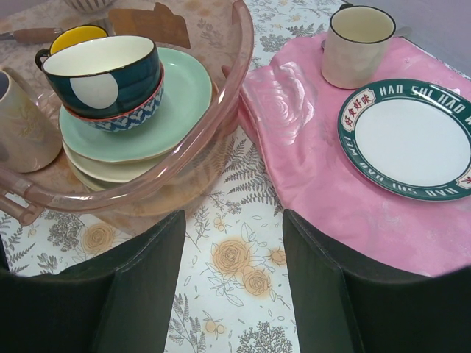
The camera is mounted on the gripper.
**Question:** Which thirds line could the dark-blue bowl seen at (101,77) reach without crossing the centre of the frame: right or left?
**Answer:** left

**Question:** Where would you grab the yellow mug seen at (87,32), its left or right side, to pull it out toward the nearest side edge of the image?
**Answer:** left

**Question:** Which direction of camera yaw, left or right, would take the yellow mug farther from the middle of the image?
**Answer:** right

